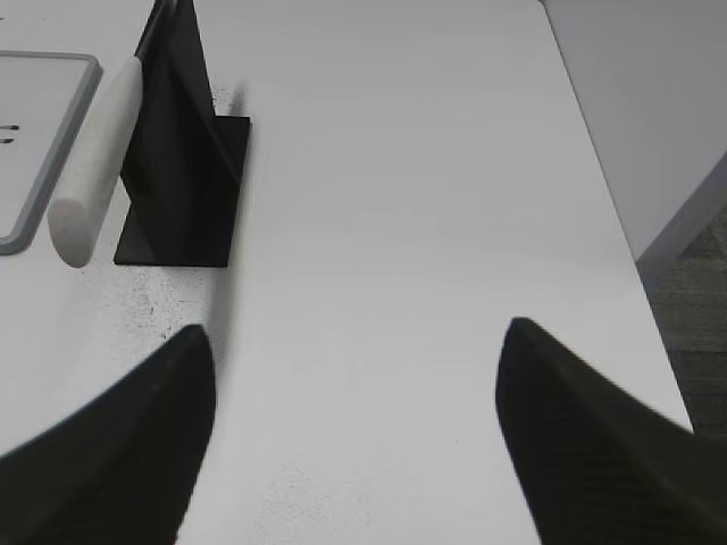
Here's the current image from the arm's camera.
| the stand at (181,148) camera range | 37 cm |
| depth of the point at (502,508) | 32 cm |
| front-most of the point at (462,290), the handle at (97,159) | the handle at (97,159) |
